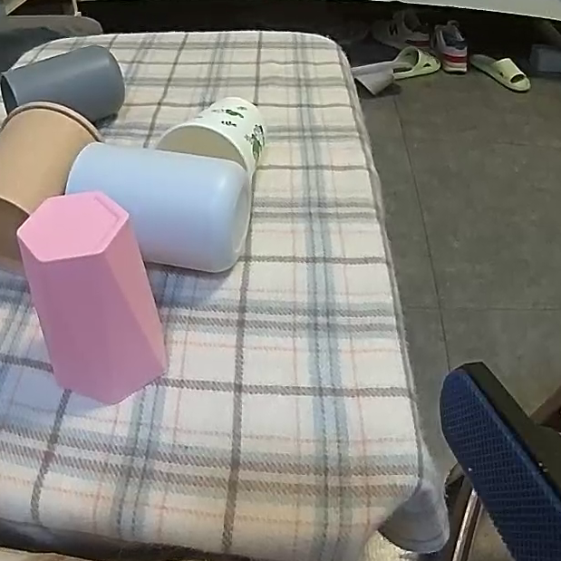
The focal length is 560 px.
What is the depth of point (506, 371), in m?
0.830
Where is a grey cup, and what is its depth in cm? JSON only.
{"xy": [62, 86], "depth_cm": 47.1}
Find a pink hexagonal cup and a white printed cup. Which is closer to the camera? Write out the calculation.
Pink hexagonal cup: pixel (91, 296), depth ≈ 24.4 cm
White printed cup: pixel (216, 136), depth ≈ 36.3 cm
Comparison: 24.4 < 36.3
Closer: pink hexagonal cup
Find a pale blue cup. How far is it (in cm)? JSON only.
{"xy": [161, 204], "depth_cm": 32.2}
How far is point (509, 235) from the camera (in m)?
1.093
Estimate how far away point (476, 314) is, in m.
0.938
